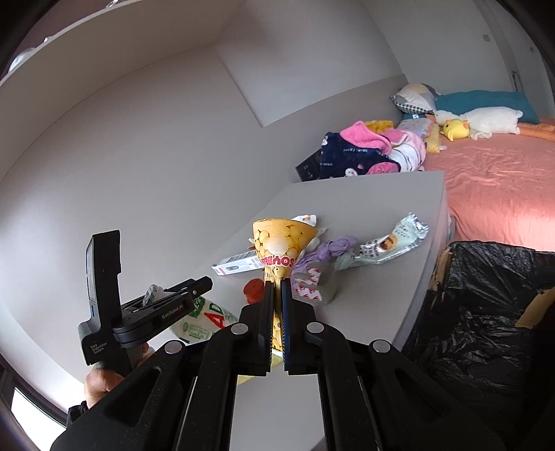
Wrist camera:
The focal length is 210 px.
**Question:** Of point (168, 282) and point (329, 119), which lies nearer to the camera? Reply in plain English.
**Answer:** point (168, 282)

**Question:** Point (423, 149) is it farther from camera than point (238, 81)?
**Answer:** yes

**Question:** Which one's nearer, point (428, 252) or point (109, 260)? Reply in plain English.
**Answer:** Point (109, 260), it seems.

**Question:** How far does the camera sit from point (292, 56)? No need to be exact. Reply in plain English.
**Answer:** Roughly 27 inches from the viewpoint.

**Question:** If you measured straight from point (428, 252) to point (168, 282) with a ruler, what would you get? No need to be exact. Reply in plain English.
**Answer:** Somewhere around 22 inches.

